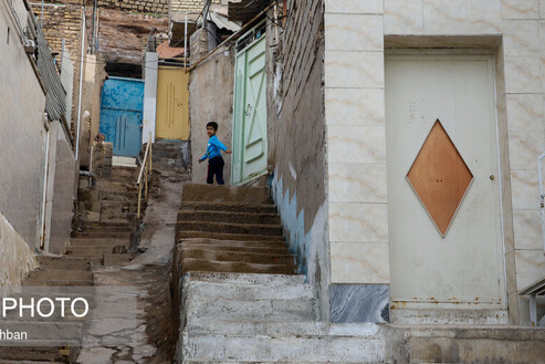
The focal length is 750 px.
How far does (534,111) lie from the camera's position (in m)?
6.00

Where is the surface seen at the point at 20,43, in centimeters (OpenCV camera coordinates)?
(-307, -168, 897)

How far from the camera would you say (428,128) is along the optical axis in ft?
20.5

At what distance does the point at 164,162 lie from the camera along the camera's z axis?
1743cm

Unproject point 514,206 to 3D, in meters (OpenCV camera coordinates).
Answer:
(1.86, 0.19, 5.83)

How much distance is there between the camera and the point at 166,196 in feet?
47.0

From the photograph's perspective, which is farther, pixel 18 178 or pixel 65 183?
pixel 65 183

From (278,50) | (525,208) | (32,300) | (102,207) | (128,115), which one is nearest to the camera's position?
(525,208)

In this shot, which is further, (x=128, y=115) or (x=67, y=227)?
(x=128, y=115)

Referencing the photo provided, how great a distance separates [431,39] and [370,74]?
0.66 meters

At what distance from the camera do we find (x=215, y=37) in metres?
16.6

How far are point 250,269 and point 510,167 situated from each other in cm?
273

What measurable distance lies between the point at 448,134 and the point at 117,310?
4167mm

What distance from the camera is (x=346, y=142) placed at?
585 cm

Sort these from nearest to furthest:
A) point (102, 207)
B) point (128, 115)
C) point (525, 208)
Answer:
point (525, 208), point (102, 207), point (128, 115)

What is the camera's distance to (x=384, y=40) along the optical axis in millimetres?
6180

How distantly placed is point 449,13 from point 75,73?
10.6m

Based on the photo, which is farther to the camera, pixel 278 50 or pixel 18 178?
pixel 278 50

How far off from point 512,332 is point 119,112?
17.9 metres

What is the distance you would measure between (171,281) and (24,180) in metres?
2.37

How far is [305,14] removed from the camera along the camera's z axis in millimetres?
7477

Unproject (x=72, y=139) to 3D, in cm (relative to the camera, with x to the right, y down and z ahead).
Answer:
(-382, -80, 1409)

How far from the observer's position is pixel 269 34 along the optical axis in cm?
1190
